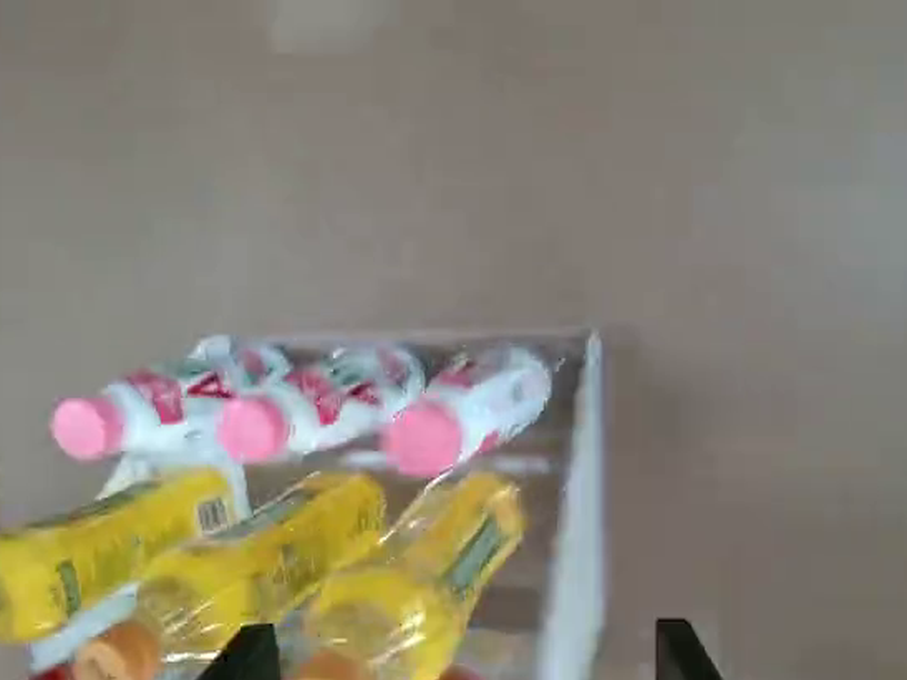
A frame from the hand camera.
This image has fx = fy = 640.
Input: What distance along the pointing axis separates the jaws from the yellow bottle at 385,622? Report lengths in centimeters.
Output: 11.1 cm
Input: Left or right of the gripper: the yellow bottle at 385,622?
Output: left
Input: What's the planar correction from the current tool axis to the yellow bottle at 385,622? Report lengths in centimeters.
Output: left 4.4 cm, then down 5.3 cm
